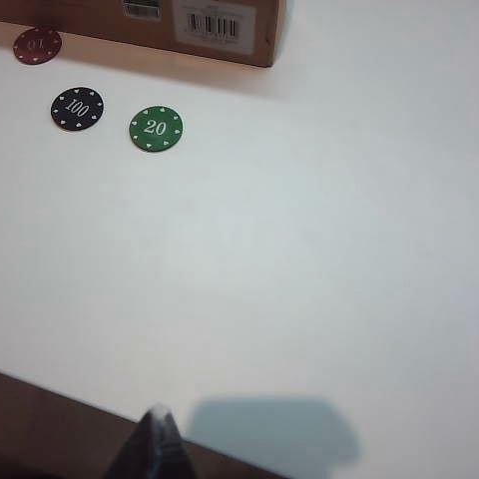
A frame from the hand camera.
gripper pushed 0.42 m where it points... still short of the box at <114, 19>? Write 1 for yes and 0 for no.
0

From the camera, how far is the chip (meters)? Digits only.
0.367

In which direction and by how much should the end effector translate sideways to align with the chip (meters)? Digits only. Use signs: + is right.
-0.128

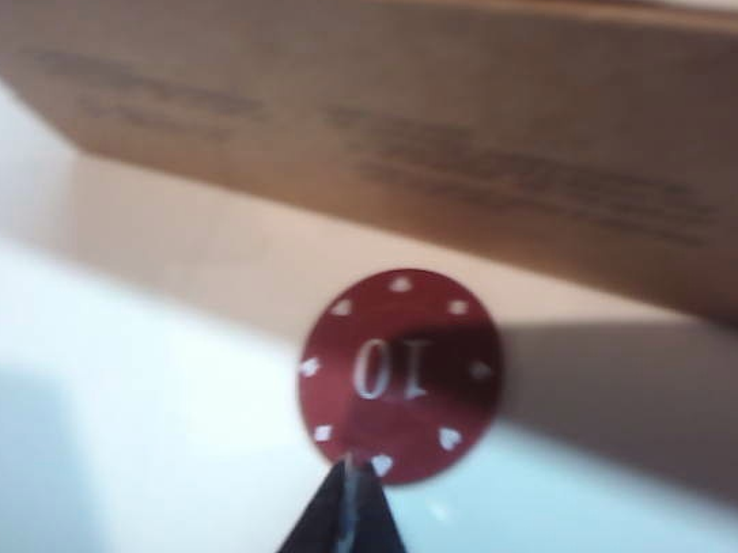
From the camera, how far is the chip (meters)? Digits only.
0.112

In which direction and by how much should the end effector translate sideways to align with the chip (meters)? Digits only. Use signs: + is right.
+0.006

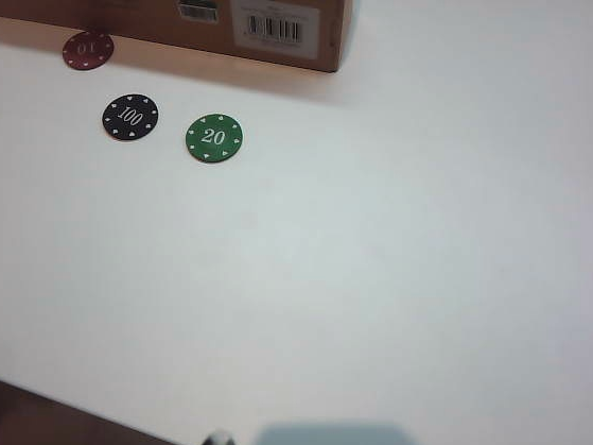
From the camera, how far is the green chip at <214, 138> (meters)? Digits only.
0.325

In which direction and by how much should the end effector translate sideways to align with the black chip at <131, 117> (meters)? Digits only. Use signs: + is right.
-0.089

